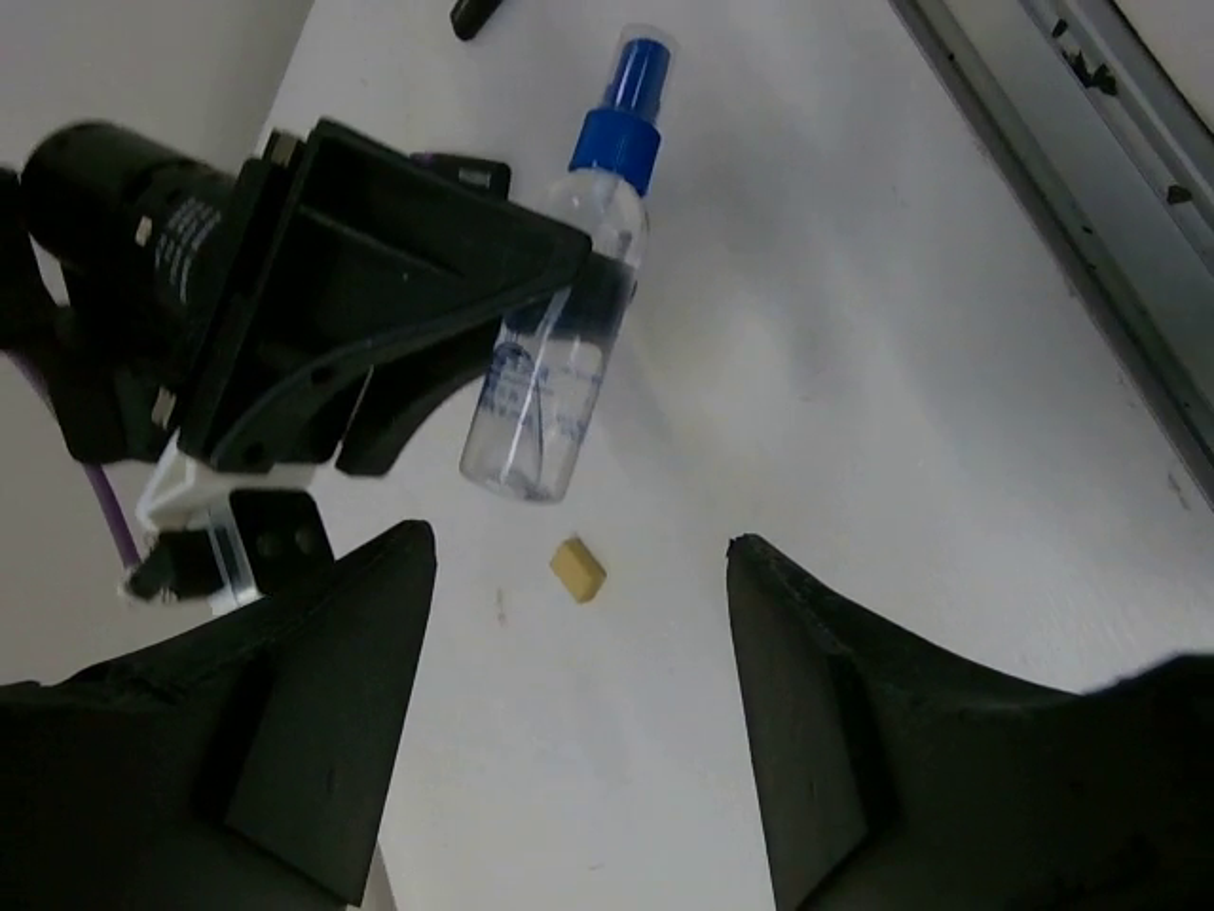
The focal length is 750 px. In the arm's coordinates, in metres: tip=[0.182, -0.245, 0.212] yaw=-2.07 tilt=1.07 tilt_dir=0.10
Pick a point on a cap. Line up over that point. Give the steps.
Cap: at (621, 137)
Where the gripper would land: (968, 480)
Offset right in the picture ≈ -0.028 m
Offset up in the picture ≈ 0.096 m
Picture right, in the arm's axes = (cos(yaw), sin(yaw)) = (cos(-2.07), sin(-2.07)) = (-0.479, -0.878)
Picture up, in the arm's axes = (-sin(yaw), cos(yaw)) = (0.878, -0.479)
Move = offset right × picture right + offset up × picture up = -0.028 × (-0.479, -0.878) + 0.096 × (0.878, -0.479) = (0.098, -0.021) m
Target = tip + move = (0.182, -0.245) + (0.098, -0.021) = (0.280, -0.266) m
Distance to move = √(0.098² + (-0.021)²) = 0.100 m
Already lined up (within 0.02 m)? 0.100 ≥ 0.02, so no
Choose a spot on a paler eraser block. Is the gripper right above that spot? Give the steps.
Paler eraser block: at (575, 564)
Where the gripper would land: (968, 480)
Offset right in the picture ≈ -0.217 m
Offset up in the picture ≈ -0.065 m
Picture right, in the arm's axes = (cos(yaw), sin(yaw)) = (cos(-2.07), sin(-2.07)) = (-0.479, -0.878)
Picture up, in the arm's axes = (-sin(yaw), cos(yaw)) = (0.878, -0.479)
Move = offset right × picture right + offset up × picture up = -0.217 × (-0.479, -0.878) + (-0.065) × (0.878, -0.479) = (0.047, 0.222) m
Target = tip + move = (0.182, -0.245) + (0.047, 0.222) = (0.229, -0.023) m
Distance to move = √(0.047² + 0.222²) = 0.227 m
Lined up (within 0.02 m)? 0.227 ≥ 0.02, so no
